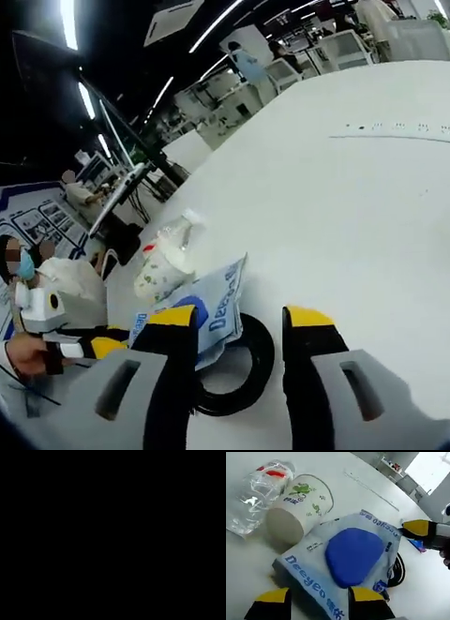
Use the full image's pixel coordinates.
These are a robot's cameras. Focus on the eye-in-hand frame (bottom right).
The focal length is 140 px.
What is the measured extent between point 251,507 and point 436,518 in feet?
10.085

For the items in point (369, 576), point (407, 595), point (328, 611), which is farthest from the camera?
point (407, 595)

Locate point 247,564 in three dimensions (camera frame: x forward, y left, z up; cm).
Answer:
(12.3, 9.6, -3.2)

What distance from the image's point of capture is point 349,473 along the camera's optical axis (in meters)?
0.498

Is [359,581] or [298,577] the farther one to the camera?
[359,581]

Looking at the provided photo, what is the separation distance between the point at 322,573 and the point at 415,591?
249 millimetres

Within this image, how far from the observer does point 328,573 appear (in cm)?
16.1

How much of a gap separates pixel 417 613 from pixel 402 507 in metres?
0.567

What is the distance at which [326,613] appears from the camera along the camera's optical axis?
0.390 feet

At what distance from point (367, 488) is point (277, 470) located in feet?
1.320

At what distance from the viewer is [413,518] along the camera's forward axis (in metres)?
0.674

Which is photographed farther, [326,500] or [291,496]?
[326,500]

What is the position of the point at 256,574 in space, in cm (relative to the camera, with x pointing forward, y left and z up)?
(12.3, 8.4, -4.2)

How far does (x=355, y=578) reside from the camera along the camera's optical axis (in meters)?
0.165

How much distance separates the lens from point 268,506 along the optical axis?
0.140m

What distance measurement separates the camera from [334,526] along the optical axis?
0.216 meters

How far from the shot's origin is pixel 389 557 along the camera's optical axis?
206 millimetres
